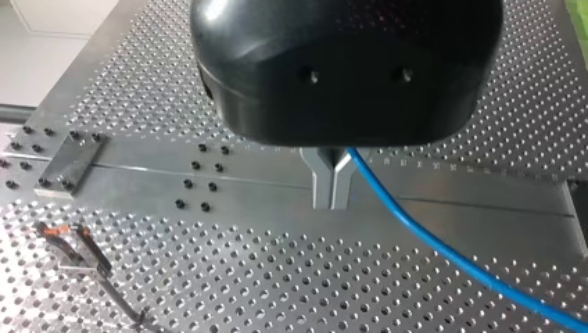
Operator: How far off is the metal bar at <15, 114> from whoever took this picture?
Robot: It's about 64cm away.
